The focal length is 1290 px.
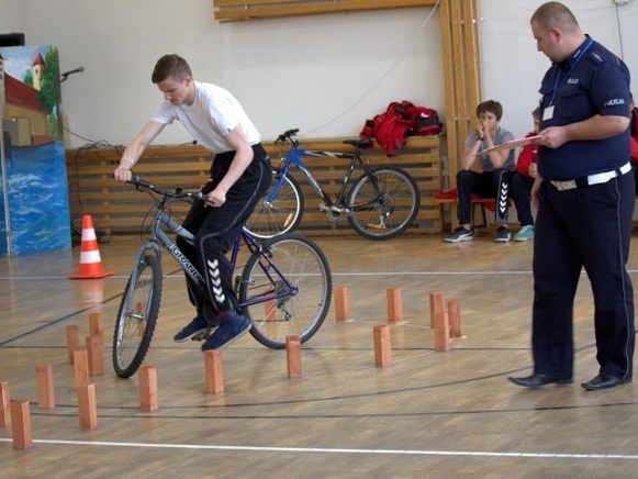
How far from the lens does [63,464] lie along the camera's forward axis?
514cm

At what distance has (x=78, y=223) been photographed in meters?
14.9

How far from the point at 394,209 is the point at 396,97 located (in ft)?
4.14

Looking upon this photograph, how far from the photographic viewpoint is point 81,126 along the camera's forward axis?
1501 centimetres

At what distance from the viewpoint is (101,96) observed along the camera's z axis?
48.7 ft

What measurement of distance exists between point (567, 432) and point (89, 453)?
1.94 meters

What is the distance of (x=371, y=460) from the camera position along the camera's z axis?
4.90 metres

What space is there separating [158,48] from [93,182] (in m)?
1.70

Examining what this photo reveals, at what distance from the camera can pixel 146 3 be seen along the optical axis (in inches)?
572

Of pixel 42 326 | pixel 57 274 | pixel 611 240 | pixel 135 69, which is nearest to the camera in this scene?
pixel 611 240

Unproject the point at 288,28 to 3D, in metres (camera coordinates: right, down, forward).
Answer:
(-0.33, -2.28, 13.96)

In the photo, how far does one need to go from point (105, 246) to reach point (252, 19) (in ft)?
9.64

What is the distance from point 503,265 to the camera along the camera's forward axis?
1055 centimetres

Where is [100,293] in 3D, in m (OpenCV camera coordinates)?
(-1.74, 0.43, 10.31)

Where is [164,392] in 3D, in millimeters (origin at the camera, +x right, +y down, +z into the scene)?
(-768, 760, 6423)

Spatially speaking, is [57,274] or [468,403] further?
[57,274]

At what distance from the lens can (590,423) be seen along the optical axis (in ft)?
17.1

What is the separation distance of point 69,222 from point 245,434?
903 centimetres

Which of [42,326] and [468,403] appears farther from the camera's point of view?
[42,326]

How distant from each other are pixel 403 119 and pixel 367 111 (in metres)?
0.57

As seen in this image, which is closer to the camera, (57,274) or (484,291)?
(484,291)

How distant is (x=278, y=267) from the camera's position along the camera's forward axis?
7.37 metres

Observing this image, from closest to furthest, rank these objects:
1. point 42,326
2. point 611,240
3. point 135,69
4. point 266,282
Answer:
point 611,240 → point 266,282 → point 42,326 → point 135,69
